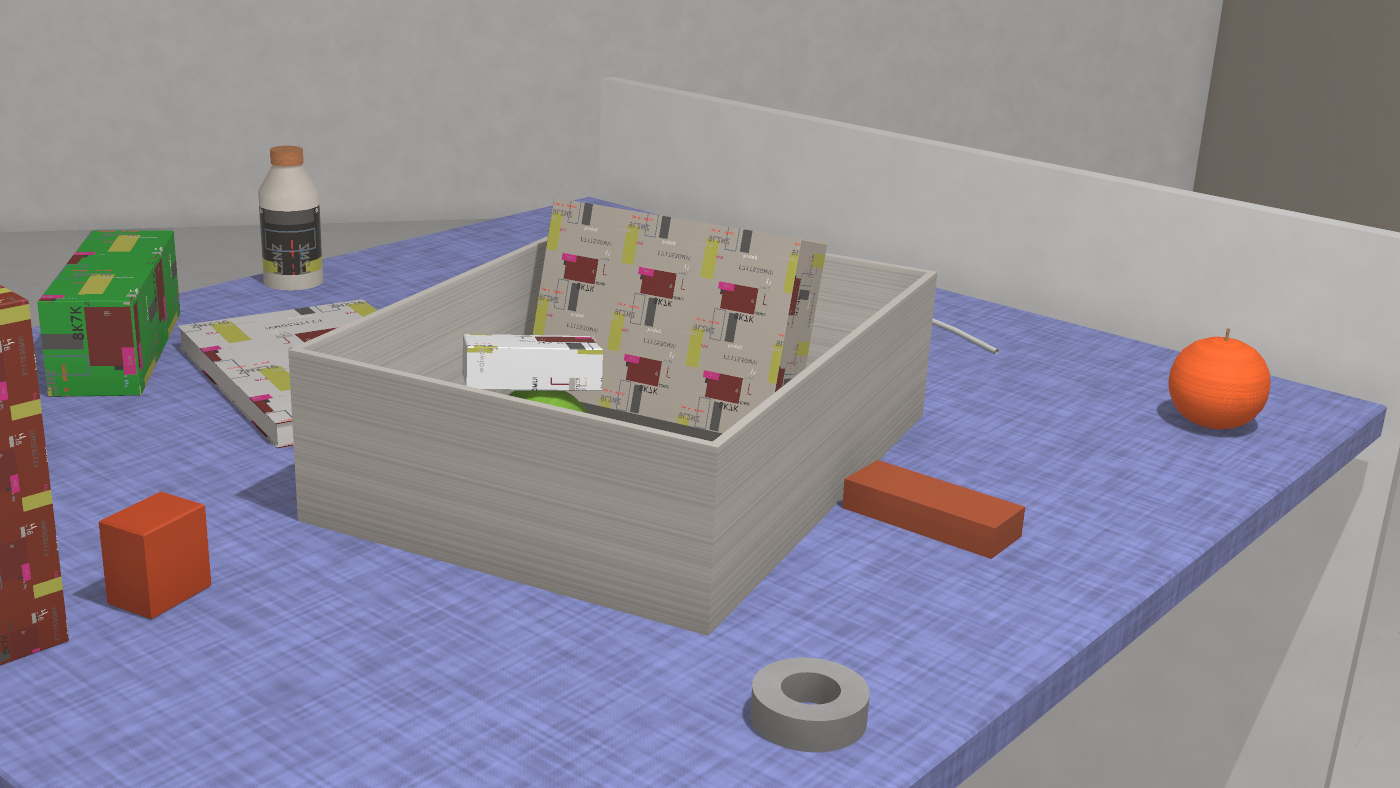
Between the spot at (515, 236) and the spot at (48, 390), how far is it? Answer in m. Return JSON. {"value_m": 0.59}
How far is the block at (934, 508) from me, looking through this camera? Answer in m. Return JSON. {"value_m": 1.04}
Say which is nearer to the lens: the box at (679, 310) or the spot at (1279, 198). Return JSON. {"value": "box at (679, 310)"}
Compute the norm of the vector from the block at (934, 508) to the box at (679, 310). Answer in m. Return JSON. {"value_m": 0.25}
Of the two, the spot at (48, 390) and the spot at (759, 452), which is closest to the camera? Return JSON. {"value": "spot at (759, 452)"}
Which is closest to the camera between the spot at (572, 322) and the spot at (1395, 574)? Return JSON. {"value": "spot at (572, 322)"}
